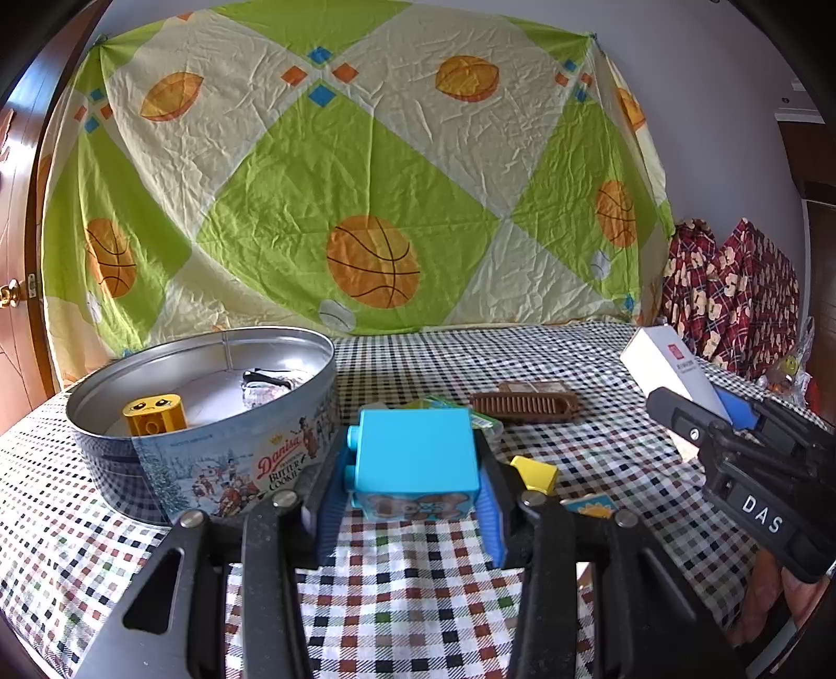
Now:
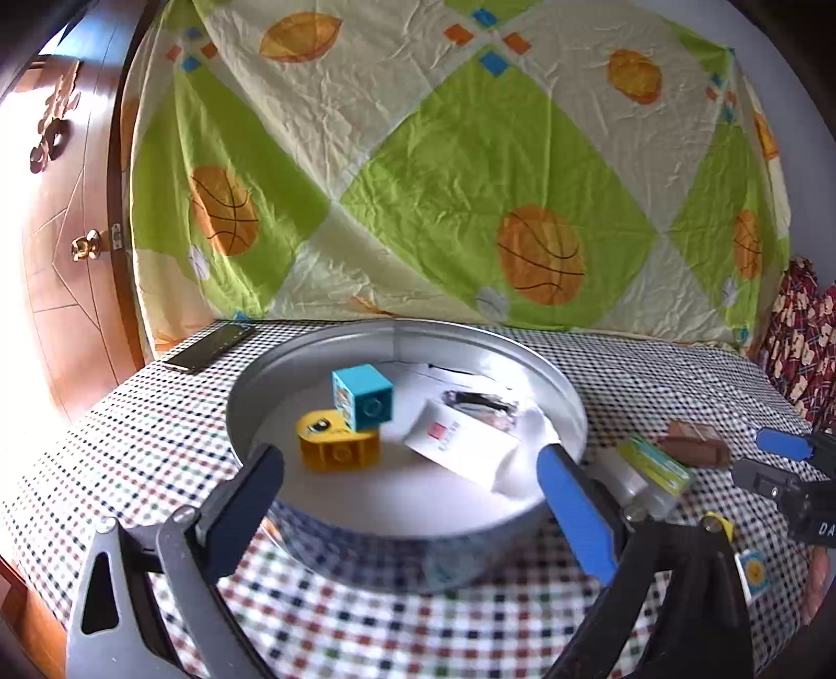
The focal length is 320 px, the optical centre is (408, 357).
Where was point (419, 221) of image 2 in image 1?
[257, 248]
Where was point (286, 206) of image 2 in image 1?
[155, 249]
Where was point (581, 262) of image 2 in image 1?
[414, 261]
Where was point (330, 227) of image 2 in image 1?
[192, 265]
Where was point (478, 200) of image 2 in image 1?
[305, 221]
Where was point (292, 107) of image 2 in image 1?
[160, 161]
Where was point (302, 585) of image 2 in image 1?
[104, 519]
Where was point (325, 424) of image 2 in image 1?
[142, 405]
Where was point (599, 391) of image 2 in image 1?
[426, 372]
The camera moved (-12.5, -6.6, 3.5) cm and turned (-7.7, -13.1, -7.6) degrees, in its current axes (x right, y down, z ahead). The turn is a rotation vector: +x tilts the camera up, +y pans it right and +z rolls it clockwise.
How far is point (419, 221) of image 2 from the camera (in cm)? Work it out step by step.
In image 1: (257, 248)
Lens distortion: too large to triangulate
Depth by eye ≈ 43.4 cm
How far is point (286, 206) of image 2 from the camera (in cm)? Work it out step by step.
In image 1: (155, 249)
Lens distortion: too large to triangulate
Depth by eye ≈ 43.0 cm
